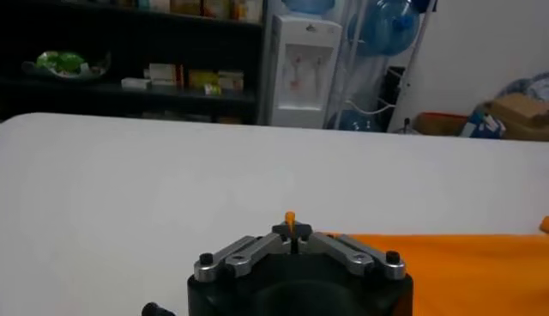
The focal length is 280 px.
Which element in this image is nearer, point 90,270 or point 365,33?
point 90,270

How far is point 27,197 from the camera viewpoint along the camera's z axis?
27.7cm

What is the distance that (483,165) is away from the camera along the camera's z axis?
441 mm

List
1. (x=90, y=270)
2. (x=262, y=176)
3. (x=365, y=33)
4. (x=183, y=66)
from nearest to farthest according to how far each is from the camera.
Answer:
(x=90, y=270), (x=262, y=176), (x=365, y=33), (x=183, y=66)

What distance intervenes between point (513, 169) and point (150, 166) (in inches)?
20.97

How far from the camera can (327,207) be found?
31.2cm

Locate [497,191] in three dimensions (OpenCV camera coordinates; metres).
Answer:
(0.302, 0.040, 0.379)

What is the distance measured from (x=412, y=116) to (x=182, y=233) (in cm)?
210.6

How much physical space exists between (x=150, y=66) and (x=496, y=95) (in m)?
2.32

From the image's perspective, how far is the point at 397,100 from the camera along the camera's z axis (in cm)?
158.8

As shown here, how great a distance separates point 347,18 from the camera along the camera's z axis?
1.54 metres

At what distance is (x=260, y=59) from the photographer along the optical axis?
1.59 metres

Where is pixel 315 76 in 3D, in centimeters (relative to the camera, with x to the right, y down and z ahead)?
(20.7, -43.6, 144.4)

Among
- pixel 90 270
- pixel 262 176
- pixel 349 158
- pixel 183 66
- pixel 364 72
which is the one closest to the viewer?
pixel 90 270

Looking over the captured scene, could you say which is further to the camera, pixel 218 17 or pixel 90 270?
pixel 218 17

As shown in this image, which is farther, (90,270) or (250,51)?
(250,51)

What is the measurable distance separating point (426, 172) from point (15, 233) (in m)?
0.47

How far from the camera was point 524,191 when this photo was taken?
1.267 feet

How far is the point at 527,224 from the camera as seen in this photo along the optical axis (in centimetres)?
32.4

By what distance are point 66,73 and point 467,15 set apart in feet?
7.51

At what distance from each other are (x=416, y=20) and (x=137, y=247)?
1.50m

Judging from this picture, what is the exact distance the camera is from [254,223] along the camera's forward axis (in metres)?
0.28

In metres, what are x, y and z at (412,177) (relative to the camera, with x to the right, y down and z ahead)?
(0.188, 0.020, 0.386)
